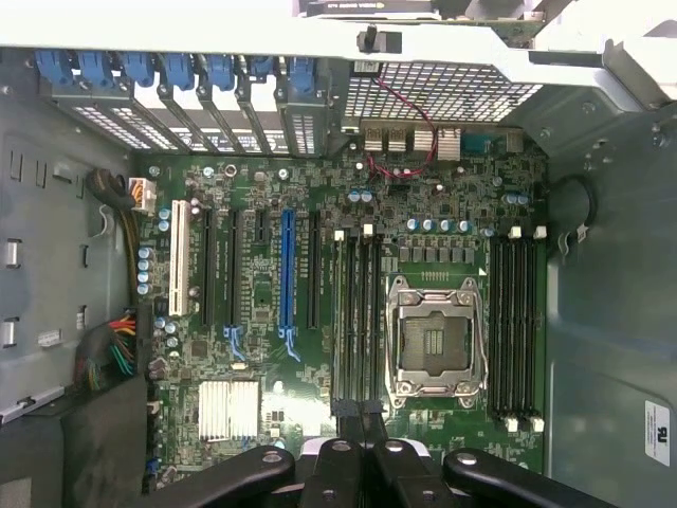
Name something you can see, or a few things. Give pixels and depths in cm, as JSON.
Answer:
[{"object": "blue slot strip", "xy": [287, 271], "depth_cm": 32.1}, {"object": "socket", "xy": [436, 341], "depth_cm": 32.9}]

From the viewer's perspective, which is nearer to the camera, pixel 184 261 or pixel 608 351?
pixel 608 351

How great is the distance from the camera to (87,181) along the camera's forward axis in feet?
0.860

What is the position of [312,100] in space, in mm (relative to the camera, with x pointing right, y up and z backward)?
(-13, 84, -220)

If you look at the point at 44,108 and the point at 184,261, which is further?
the point at 184,261

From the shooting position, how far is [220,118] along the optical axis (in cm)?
24.8

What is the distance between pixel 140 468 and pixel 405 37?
31.5 cm

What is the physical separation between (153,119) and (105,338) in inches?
5.55

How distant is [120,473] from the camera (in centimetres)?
26.0

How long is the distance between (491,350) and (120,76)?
1.020 ft

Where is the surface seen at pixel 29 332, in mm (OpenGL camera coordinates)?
(-161, -39, -215)

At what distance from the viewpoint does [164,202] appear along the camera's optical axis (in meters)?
0.325

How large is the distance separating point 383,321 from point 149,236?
19.4cm

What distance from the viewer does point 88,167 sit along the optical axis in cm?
26.5

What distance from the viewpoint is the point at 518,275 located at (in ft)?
1.091

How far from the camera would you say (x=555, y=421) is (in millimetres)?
322

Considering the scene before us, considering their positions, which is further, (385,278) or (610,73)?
(385,278)

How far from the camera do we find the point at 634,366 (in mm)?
243
